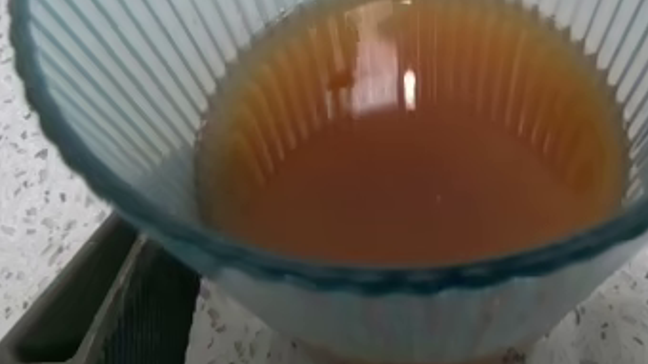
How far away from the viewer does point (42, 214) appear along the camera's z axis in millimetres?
185

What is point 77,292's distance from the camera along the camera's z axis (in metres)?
0.089

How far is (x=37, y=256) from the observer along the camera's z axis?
17.9 cm

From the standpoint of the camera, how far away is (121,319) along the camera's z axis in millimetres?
84

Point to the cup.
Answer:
(408, 92)

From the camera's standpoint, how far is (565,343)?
0.144 m

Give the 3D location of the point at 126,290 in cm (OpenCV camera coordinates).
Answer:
(-2.7, 1.5, 8.8)

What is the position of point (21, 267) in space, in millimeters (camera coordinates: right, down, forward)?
(-81, 23, 178)

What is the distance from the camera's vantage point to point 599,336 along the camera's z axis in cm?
14.4

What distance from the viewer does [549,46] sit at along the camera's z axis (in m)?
0.111

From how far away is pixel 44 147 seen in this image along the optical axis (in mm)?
196
